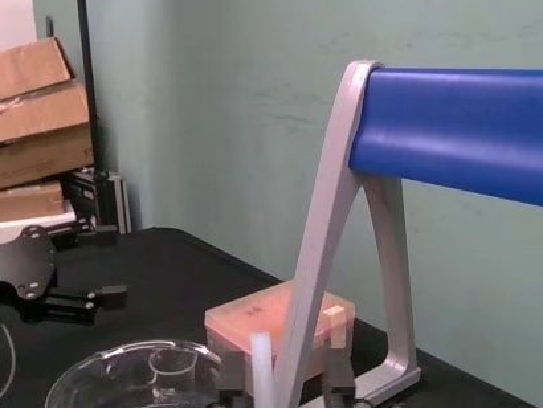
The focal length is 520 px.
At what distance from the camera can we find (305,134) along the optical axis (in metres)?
1.004

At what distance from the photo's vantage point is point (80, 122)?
173.4 centimetres

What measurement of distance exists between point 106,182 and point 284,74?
0.566 metres

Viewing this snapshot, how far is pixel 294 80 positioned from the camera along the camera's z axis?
3.267 feet

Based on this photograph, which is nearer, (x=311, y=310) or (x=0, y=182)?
(x=311, y=310)

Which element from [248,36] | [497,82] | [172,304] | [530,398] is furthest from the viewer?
[248,36]

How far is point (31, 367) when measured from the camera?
489 mm

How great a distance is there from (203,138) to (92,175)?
63.5cm

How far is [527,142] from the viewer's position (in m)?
0.268

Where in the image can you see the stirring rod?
[261, 372]

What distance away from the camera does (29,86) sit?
65.95 inches

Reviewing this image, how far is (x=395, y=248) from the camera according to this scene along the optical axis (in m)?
0.408

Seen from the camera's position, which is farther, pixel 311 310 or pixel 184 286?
pixel 184 286

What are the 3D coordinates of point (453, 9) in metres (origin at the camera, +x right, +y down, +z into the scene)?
(0.246, -0.263, 0.705)

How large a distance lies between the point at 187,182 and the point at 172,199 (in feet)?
0.401

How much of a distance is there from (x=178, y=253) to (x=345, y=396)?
2.042 ft

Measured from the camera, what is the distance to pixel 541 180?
26.2 cm

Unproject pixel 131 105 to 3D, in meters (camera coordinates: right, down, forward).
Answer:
(-0.449, -0.317, 1.649)
